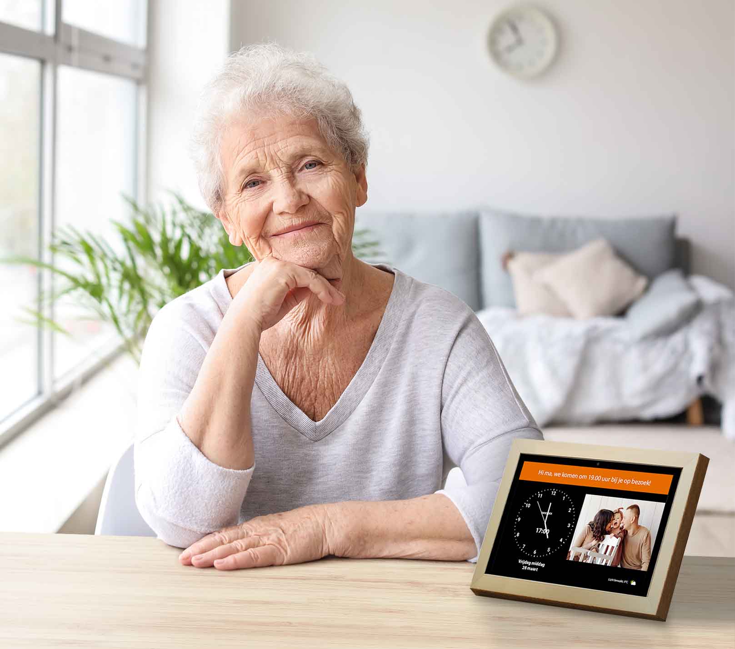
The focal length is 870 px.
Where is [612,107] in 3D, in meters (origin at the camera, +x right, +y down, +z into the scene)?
(1.43, -1.27, 5.06)

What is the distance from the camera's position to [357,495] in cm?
131

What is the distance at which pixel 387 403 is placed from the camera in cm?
131

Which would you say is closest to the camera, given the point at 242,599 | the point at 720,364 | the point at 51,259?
the point at 242,599

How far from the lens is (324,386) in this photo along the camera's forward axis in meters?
1.31

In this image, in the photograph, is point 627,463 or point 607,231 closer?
point 627,463

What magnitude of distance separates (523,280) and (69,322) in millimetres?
2306

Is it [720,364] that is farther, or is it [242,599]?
[720,364]

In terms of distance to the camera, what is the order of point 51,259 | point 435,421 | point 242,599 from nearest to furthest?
point 242,599 → point 435,421 → point 51,259

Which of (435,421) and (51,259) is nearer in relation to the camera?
(435,421)

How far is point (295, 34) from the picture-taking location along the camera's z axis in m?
5.06

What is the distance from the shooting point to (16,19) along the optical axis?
2547 millimetres

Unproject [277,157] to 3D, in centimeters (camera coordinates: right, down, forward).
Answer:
(-13, -24, 123)

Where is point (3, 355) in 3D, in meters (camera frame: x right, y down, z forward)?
(-1.10, 0.09, 2.61)

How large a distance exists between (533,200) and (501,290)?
77 cm

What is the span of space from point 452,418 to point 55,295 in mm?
1747

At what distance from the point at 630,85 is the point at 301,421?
438 cm

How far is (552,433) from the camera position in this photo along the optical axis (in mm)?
3705

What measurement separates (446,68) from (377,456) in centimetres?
413

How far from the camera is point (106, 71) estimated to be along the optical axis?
354 cm

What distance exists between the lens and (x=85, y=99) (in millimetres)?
3359

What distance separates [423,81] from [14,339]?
314 centimetres

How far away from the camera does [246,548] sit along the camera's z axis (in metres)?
0.99
